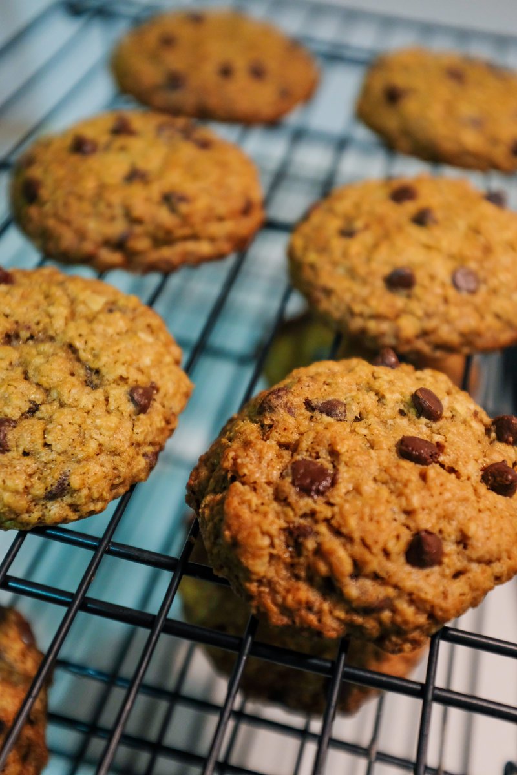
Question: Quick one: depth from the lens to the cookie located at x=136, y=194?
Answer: 304 millimeters.

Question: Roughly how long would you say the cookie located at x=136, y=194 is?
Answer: 73 millimeters.

